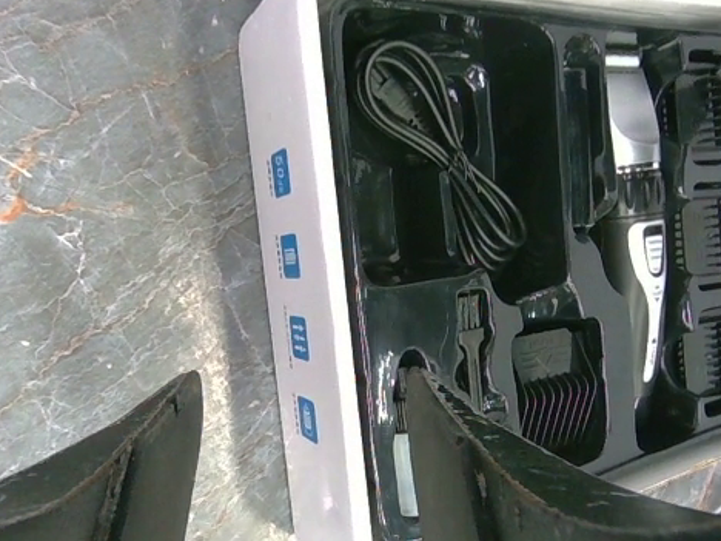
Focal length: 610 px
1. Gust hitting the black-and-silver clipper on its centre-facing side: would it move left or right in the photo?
Right.
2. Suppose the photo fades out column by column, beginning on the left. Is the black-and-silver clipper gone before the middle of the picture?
No.
